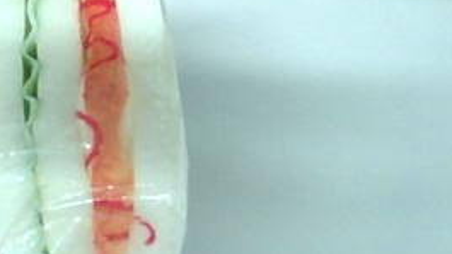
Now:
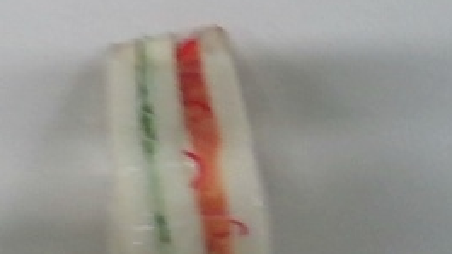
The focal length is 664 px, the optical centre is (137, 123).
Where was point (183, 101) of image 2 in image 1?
moved
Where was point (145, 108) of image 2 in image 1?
moved
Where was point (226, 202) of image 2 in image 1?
moved
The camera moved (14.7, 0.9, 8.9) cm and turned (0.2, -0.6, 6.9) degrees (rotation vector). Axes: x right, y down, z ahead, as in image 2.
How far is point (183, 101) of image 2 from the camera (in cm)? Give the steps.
Match in image 1: it moved, so can't triangulate
Depth by eye: about 24.4 cm
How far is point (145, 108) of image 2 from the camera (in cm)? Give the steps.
Match in image 1: it moved, so can't triangulate
Depth by eye: about 24.3 cm
